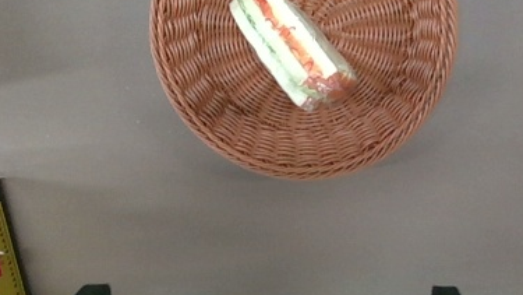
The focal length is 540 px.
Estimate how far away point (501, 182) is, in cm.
61.1
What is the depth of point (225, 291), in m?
0.651
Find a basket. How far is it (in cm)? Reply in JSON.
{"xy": [201, 115], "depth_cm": 54.5}
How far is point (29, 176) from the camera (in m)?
0.615
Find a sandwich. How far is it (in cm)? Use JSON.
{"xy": [290, 39], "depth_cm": 47.4}
